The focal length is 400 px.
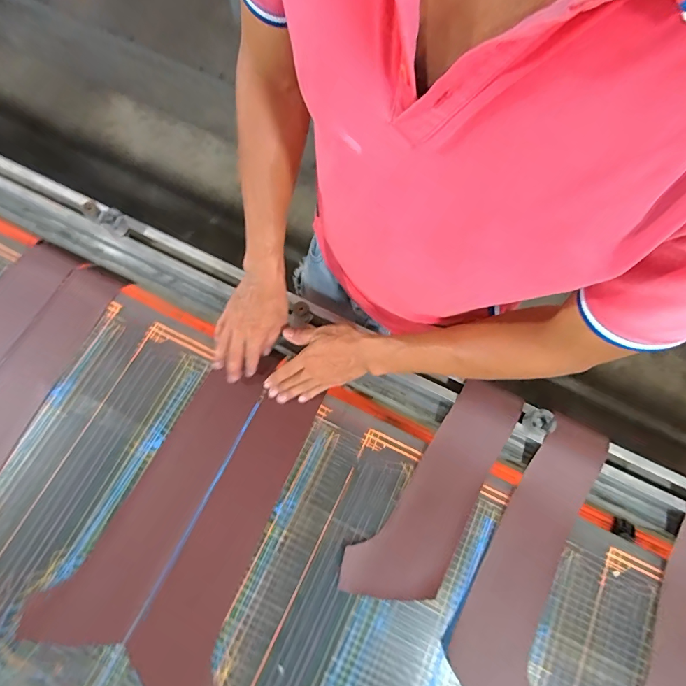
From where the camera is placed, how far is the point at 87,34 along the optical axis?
1696 millimetres

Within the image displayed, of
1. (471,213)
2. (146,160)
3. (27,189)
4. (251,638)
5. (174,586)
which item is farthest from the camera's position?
(146,160)

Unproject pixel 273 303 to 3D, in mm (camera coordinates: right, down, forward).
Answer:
(-97, -54, 553)

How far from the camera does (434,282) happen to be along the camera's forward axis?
14.70 inches

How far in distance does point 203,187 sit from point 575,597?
5.245 ft

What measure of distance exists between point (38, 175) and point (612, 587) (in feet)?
3.556

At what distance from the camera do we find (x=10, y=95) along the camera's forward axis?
1.570 meters

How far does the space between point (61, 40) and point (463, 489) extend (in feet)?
7.394

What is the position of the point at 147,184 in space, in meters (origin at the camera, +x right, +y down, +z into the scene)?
(-0.751, -0.608, 1.538)

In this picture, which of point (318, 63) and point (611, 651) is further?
point (611, 651)

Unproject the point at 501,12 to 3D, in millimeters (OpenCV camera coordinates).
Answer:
(70, -146, 179)

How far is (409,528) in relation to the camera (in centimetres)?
57.2

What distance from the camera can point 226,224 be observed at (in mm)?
1476

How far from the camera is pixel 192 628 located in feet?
1.815

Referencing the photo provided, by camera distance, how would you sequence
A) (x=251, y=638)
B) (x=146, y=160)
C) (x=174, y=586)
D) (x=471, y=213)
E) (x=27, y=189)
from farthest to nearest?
(x=146, y=160) → (x=27, y=189) → (x=174, y=586) → (x=251, y=638) → (x=471, y=213)

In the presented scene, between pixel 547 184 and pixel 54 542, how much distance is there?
70.3 cm

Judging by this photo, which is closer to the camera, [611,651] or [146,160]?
[611,651]

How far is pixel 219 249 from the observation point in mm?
1449

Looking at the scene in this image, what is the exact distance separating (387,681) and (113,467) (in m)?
0.475

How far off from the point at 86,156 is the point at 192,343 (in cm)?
140.4

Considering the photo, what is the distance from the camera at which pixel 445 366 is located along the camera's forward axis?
0.474m

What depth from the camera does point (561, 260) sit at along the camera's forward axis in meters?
0.257

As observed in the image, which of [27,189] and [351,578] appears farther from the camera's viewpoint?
[27,189]
